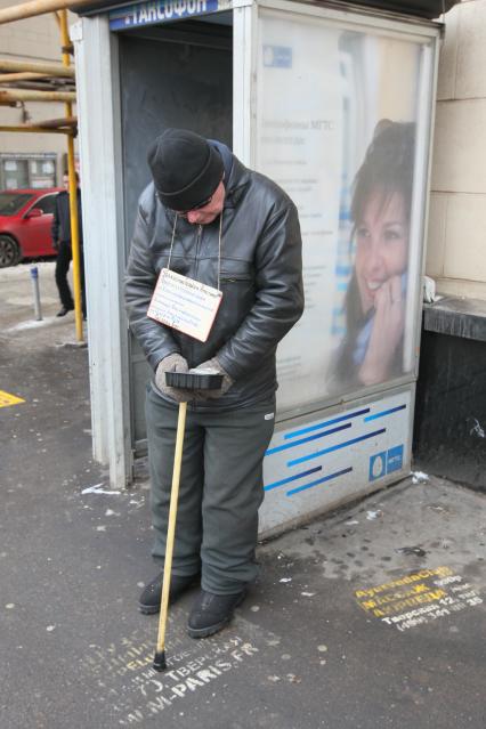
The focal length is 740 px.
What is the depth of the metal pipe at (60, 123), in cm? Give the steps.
Edges: (37, 123), (77, 119)
True size ~ 35.0 cm
Apparent size = sqrt((77 - 37)**2 + (123 - 119)**2) = 40 px
Distance = focal length * true size / apparent size = 740 * 35.0 / 40 = 647.5 cm
